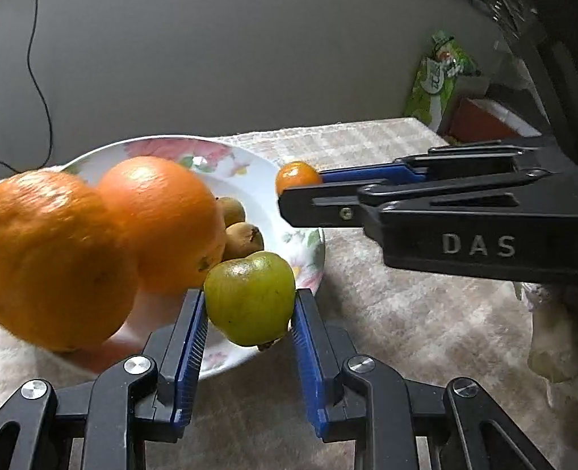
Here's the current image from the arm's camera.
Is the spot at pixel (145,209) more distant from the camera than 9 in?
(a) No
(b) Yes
a
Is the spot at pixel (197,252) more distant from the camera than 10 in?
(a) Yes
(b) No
b
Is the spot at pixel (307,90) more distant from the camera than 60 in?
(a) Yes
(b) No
b
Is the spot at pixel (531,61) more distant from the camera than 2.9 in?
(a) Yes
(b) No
a
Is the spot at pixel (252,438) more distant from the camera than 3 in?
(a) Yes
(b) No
a
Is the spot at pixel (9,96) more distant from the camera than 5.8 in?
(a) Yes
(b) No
a
